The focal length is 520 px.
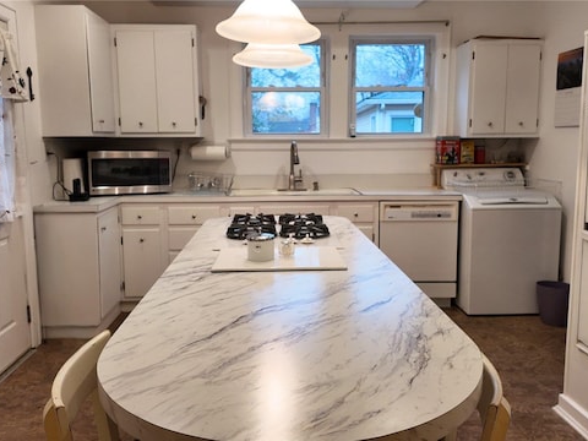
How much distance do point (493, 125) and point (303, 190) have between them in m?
1.64

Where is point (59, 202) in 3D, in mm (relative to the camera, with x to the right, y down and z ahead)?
(-1596, -121, 3558)

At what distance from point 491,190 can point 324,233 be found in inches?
92.5

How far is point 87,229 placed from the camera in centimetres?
341

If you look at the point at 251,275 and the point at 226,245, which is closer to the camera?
the point at 251,275

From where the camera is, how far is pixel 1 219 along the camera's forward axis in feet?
9.32

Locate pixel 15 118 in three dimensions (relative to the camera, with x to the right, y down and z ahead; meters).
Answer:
(-1.65, -0.61, 3.10)

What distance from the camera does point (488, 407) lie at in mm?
1018

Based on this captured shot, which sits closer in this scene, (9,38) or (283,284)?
(283,284)

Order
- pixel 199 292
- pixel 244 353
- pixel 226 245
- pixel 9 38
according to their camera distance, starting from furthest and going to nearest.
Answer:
pixel 9 38 > pixel 226 245 > pixel 199 292 > pixel 244 353

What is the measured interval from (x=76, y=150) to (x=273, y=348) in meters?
3.61

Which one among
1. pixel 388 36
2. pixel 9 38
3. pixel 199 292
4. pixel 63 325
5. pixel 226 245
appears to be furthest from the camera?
pixel 388 36

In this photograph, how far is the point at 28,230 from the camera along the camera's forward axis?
3.27m

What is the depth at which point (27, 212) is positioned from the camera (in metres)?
3.25

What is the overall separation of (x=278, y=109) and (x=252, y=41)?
100 inches

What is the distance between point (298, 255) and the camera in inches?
78.9

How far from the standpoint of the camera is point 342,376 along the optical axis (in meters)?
1.00

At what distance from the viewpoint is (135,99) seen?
404 cm

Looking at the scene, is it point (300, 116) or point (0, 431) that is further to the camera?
point (300, 116)

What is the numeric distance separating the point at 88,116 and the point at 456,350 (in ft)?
10.6

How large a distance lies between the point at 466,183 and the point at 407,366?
3.48m

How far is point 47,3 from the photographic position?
11.9 feet

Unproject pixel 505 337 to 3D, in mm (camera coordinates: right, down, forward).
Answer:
(1419, 785, 3476)
